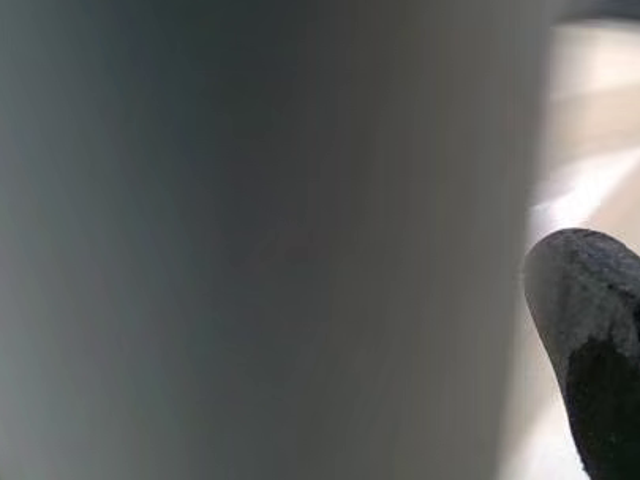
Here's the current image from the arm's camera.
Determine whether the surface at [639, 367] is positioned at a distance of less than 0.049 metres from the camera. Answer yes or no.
no
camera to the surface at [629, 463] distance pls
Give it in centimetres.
It's about 7.1 centimetres away.
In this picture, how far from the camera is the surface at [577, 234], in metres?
Close to 0.090 metres.
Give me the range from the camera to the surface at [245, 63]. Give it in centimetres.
The depth is 4.6 centimetres.
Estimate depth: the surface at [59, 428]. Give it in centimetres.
The depth is 5.8 centimetres.
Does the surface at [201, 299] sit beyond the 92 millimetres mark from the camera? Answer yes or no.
no
